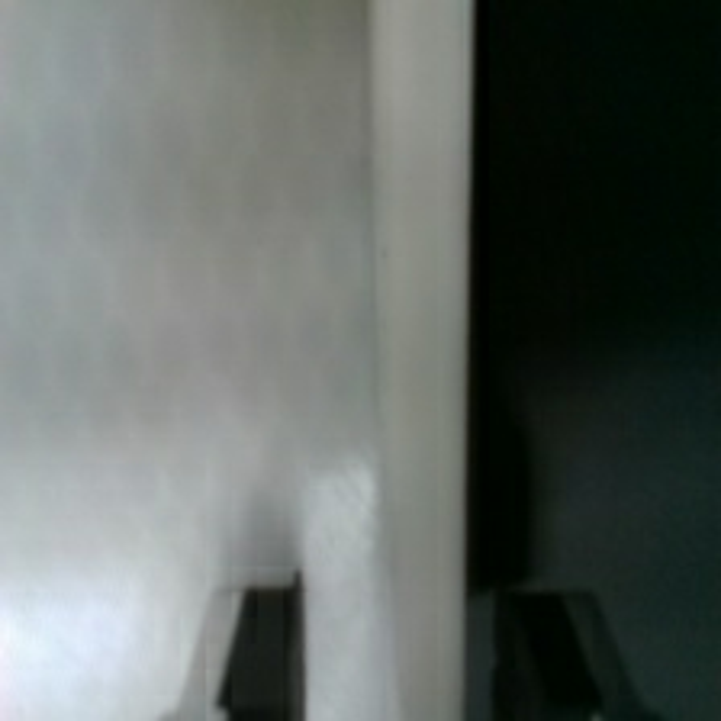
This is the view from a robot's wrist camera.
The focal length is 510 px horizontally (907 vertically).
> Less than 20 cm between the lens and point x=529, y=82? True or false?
True.
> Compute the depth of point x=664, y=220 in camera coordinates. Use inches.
Depth: 3.1 in.
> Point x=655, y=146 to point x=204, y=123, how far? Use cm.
Looks like 6.4 cm.
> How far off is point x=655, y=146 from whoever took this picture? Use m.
I'd estimate 0.075 m.
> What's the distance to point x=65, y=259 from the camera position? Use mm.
Point x=65, y=259 sits about 69 mm away.
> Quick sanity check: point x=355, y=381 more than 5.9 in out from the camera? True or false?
False.
